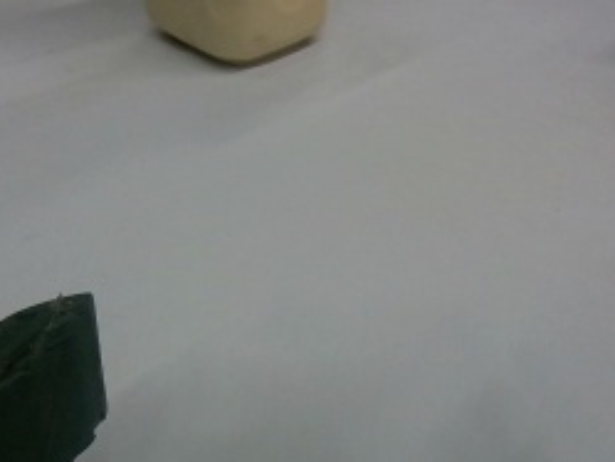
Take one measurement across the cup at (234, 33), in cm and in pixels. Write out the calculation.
Real size ≈ 8.4 cm
Endpoints: (164, 33), (319, 33)
Size in the image = 319 − 164 = 155 px
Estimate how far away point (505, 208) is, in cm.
21.9
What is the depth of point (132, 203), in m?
0.203
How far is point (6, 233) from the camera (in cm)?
18.8
